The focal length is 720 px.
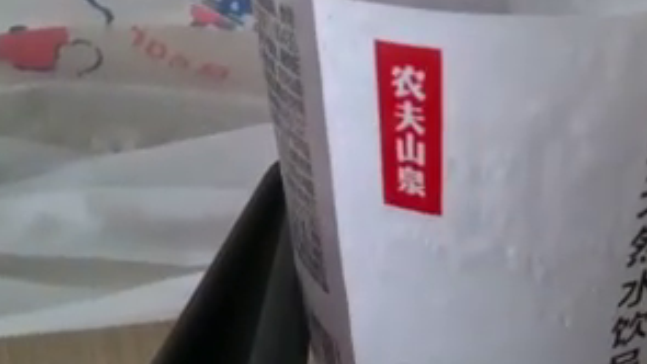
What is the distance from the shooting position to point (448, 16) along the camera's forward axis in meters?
0.060

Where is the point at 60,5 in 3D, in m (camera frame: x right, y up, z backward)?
(-0.114, 0.077, -0.335)

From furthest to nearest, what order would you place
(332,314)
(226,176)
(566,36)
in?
(226,176)
(332,314)
(566,36)

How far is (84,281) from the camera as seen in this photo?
10.21 inches

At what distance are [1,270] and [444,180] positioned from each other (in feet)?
0.730

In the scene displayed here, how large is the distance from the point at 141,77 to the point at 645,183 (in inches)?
12.49

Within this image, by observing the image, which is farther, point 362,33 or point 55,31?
point 55,31

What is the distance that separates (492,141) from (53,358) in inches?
9.15

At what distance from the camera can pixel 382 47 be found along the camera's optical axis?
64mm

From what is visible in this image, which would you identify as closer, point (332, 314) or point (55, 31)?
point (332, 314)

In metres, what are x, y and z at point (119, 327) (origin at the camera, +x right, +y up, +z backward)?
(-0.074, -0.054, -0.275)

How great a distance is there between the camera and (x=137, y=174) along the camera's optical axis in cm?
31.7

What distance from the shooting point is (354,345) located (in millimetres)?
89

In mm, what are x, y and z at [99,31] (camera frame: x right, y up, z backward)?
(-103, 70, -355)

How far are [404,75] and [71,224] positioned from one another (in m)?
0.245

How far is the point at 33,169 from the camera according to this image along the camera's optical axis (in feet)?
1.031

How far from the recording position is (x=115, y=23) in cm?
35.2

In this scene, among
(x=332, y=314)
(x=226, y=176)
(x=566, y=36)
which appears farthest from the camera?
(x=226, y=176)

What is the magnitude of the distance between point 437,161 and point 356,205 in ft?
0.040

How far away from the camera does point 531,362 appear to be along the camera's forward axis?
0.257 feet

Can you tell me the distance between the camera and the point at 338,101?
0.233ft

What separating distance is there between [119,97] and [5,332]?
0.155 meters
